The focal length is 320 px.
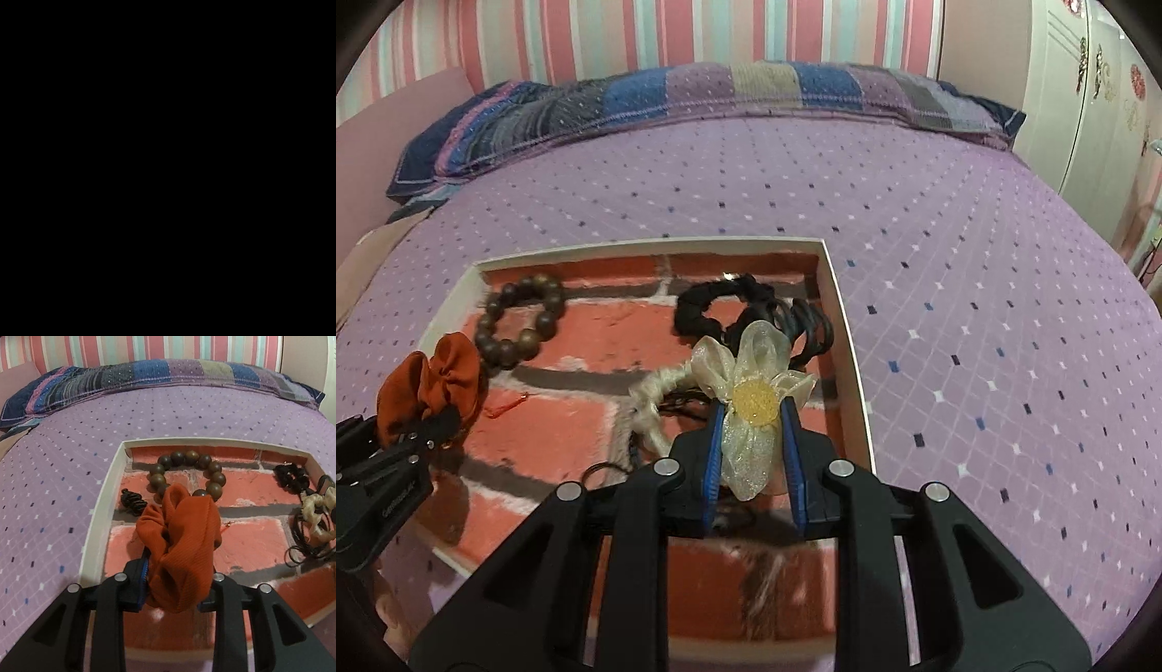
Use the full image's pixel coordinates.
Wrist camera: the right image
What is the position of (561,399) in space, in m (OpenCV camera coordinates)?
(-0.119, 0.045, 0.175)

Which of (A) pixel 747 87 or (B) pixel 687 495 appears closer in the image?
(B) pixel 687 495

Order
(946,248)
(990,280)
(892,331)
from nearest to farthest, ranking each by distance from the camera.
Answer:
(892,331) < (990,280) < (946,248)

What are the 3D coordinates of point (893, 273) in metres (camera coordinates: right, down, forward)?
(0.125, -0.047, 0.251)

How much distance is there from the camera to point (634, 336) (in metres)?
0.21

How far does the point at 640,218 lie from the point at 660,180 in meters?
0.11

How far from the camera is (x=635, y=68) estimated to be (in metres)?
0.96

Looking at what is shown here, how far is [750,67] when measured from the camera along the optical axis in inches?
24.54

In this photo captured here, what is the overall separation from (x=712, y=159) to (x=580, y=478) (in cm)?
44.2

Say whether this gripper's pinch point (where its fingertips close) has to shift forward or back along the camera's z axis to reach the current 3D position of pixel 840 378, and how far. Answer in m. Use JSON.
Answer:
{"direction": "forward", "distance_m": 0.041}

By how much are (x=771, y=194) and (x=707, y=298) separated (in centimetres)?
19.3

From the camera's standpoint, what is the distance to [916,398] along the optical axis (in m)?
0.18

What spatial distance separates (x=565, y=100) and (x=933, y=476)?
105.8 cm

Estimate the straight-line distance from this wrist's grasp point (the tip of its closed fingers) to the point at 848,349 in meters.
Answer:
0.07

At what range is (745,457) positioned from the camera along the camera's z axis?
4.31 inches

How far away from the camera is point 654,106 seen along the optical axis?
61.2 centimetres

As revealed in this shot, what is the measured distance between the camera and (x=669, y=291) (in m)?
0.24

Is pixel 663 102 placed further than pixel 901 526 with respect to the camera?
Yes

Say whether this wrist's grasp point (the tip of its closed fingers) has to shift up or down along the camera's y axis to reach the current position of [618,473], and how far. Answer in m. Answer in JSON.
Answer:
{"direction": "down", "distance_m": 0.040}

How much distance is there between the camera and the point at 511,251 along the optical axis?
11.72 inches

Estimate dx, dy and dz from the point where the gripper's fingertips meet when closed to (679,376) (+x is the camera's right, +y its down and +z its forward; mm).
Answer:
(-33, -14, 14)

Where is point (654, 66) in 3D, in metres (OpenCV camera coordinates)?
(-0.395, -1.117, 0.973)

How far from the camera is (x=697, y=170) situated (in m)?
0.40

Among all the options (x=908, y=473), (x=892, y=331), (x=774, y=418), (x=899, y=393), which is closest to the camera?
(x=774, y=418)

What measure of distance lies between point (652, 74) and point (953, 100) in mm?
1000

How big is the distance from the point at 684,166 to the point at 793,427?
16.90 inches
